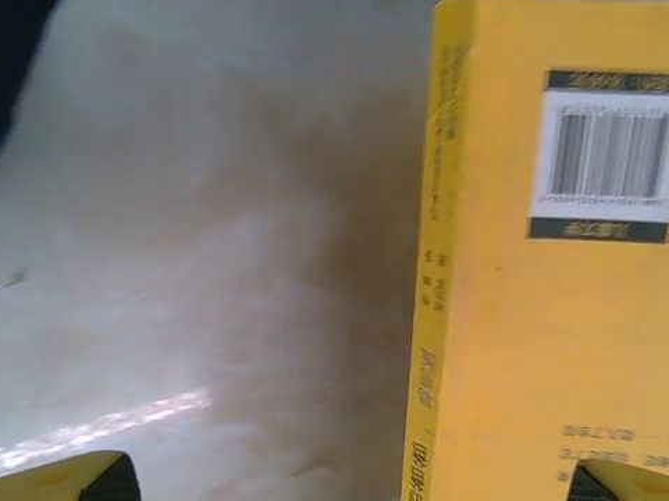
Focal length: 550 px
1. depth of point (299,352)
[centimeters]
20.5 centimeters.
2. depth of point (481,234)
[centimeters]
12.9 centimeters.
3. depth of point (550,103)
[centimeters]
12.2 centimeters.
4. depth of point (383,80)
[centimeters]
21.6 centimeters.
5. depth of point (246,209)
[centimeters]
18.6 centimeters.
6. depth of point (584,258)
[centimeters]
13.0 centimeters.
